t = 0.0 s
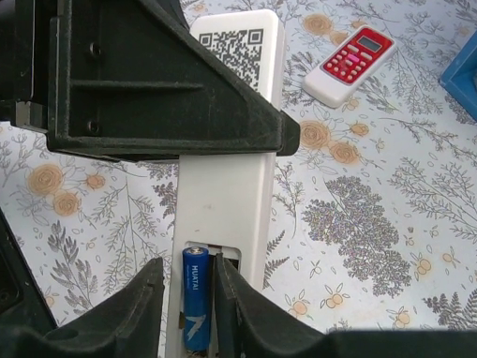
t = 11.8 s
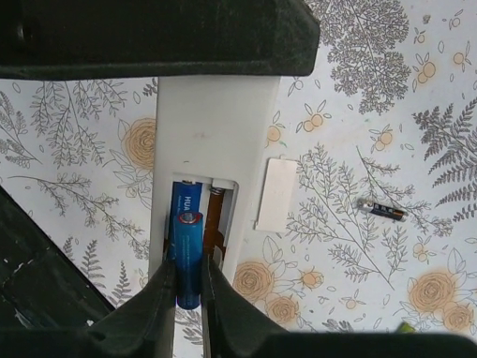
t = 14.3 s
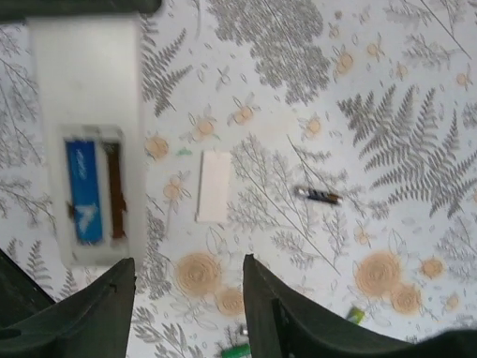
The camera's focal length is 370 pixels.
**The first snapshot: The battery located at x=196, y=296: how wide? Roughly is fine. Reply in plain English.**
Just about 10 millimeters.

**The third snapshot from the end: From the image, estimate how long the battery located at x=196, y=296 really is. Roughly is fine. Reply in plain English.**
Looks like 45 millimeters.

